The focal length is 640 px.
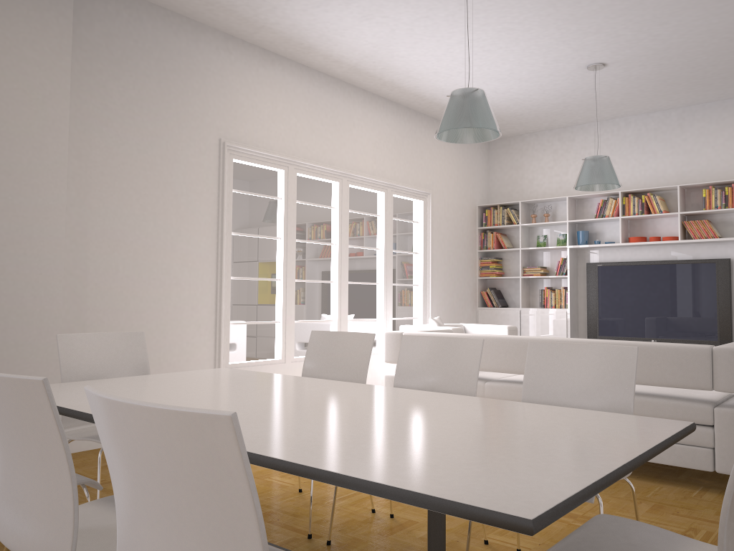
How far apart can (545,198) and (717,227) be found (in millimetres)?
2229

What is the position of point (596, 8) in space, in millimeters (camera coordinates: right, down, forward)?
(1876, -2073, 5207)

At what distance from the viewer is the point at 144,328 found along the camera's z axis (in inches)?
197

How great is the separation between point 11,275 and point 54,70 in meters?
1.43

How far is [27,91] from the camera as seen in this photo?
4208 mm

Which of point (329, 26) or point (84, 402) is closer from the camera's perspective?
point (84, 402)

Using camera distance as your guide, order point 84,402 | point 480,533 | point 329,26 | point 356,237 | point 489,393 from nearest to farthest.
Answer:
point 84,402
point 480,533
point 489,393
point 329,26
point 356,237

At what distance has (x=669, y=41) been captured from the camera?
584 centimetres

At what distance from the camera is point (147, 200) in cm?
507

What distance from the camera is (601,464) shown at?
150 centimetres

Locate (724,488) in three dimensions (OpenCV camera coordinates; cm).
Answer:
(214, 135, 381)

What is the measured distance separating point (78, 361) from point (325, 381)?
125 cm

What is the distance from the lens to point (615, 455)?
5.23ft

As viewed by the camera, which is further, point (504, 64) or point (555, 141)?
point (555, 141)

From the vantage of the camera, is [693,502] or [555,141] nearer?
[693,502]

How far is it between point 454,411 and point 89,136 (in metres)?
3.74

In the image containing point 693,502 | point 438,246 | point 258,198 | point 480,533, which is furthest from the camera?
point 438,246

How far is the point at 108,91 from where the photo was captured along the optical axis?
4.84 m

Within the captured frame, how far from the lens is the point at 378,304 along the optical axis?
24.3 ft

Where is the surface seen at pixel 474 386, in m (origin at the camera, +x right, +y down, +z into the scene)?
(0.50, 0.57, 2.94)

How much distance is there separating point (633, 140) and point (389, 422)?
288 inches

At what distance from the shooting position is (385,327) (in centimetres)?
740

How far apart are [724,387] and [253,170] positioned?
4208 mm
